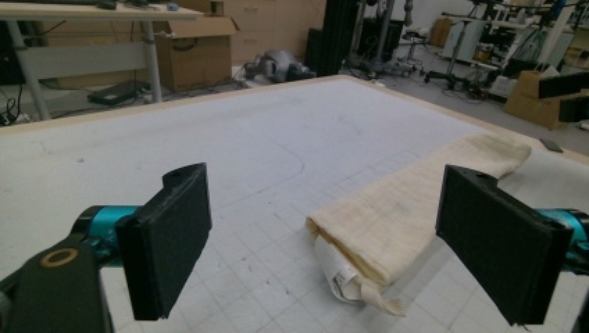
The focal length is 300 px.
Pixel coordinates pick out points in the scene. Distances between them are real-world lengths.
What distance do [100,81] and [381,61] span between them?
2.826m

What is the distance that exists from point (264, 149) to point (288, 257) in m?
0.161

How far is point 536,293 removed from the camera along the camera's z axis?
64mm

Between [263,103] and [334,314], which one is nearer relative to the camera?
[334,314]

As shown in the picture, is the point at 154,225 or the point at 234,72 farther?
the point at 234,72

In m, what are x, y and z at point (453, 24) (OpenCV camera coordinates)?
(1.875, -1.684, 3.535)

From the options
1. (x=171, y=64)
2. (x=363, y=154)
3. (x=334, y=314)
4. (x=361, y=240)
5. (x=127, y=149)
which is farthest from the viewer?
(x=171, y=64)

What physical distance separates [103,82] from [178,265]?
2607mm

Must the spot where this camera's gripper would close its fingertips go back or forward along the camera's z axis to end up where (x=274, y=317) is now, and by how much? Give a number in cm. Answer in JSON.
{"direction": "forward", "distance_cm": 6.4}

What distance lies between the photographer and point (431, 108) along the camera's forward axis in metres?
0.547

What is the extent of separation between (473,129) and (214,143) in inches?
15.61

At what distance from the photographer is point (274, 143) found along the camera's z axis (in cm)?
36.4

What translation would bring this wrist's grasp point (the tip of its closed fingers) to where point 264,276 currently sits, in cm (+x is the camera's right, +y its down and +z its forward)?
(-3.0, 6.6, 8.8)

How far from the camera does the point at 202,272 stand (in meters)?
0.199

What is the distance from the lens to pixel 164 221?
0.230 feet

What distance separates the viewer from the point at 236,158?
1.071 ft

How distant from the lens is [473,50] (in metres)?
3.604

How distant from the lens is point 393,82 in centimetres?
317.4

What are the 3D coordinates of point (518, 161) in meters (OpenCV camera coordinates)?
(0.260, -0.006, 0.347)

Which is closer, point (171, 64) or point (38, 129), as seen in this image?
point (38, 129)

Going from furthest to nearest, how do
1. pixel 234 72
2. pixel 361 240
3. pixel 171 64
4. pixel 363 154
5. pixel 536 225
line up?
pixel 234 72, pixel 171 64, pixel 363 154, pixel 361 240, pixel 536 225

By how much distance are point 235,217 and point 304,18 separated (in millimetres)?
3366

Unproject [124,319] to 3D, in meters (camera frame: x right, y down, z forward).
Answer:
(-0.095, 0.086, 0.167)

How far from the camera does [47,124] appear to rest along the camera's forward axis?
34.9 centimetres

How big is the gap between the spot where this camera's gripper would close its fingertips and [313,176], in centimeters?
19.8

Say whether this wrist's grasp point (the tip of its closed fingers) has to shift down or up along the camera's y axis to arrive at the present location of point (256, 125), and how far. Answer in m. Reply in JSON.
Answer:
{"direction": "up", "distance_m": 0.062}
